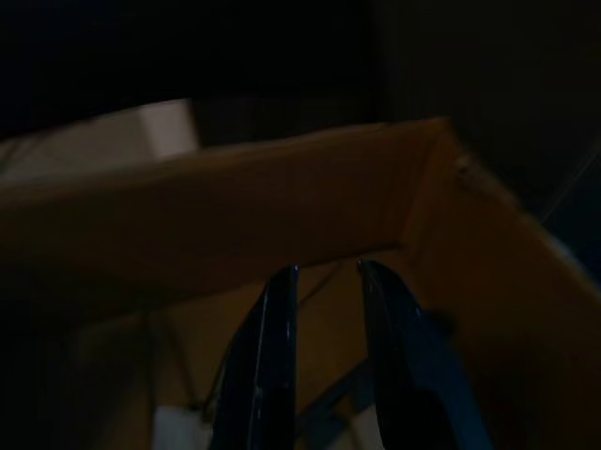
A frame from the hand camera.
**Quick check: how far is pixel x=161, y=308 from pixel x=442, y=365?
(A) 0.351 m
(B) 0.677 m
(C) 0.181 m**
A

**What's the distance between pixel x=441, y=352 and pixel x=149, y=180?
(A) 0.240 m
(B) 0.053 m
(C) 0.513 m
(D) 0.113 m**
A

**I need the actual distance from pixel x=408, y=233 to pixel x=147, y=326, not the on-screen one.
(A) 0.503 m
(B) 0.268 m**
B

**Can you tell me whether pixel x=442, y=365 or pixel x=161, y=308 is closer to the camera?
(A) pixel x=442, y=365
(B) pixel x=161, y=308**
A

**I want the one farther from the camera, pixel x=408, y=233 or pixel x=149, y=180.
(A) pixel x=408, y=233
(B) pixel x=149, y=180**
A

